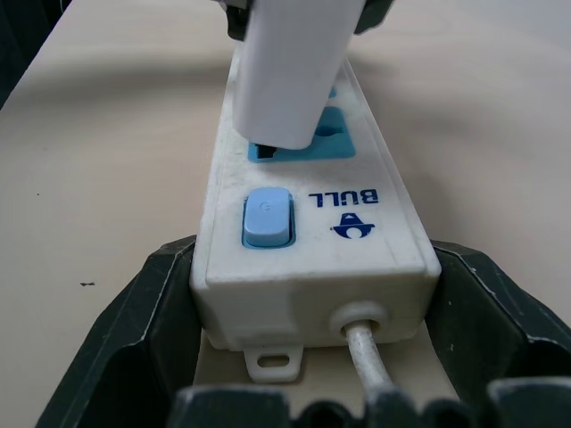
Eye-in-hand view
For the blue switch near (266,214), the width is one centimetre.
The distance from the blue switch near (266,214) to the power strip near (353,259) is two centimetres.
The image puts the blue switch near (266,214) at a depth of eight centimetres.
